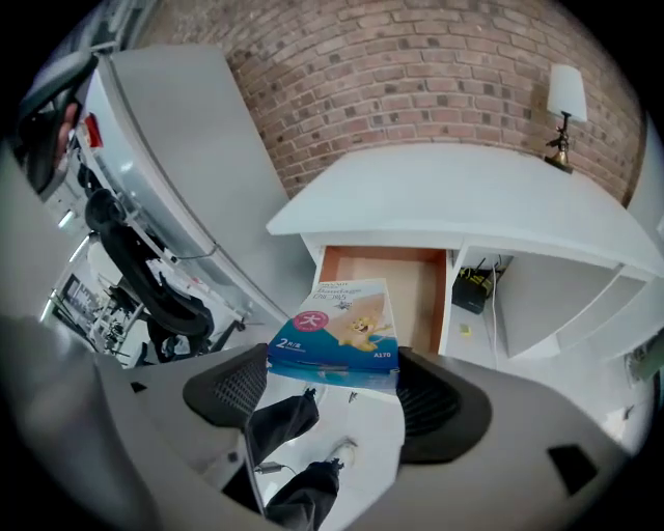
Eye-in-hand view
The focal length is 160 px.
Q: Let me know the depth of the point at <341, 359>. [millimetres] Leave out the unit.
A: 92
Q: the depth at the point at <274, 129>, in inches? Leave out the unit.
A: 23.4
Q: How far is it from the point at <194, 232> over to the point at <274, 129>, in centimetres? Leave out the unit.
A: 62.5
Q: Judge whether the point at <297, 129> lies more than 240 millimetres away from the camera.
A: yes
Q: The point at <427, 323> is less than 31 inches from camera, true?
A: yes
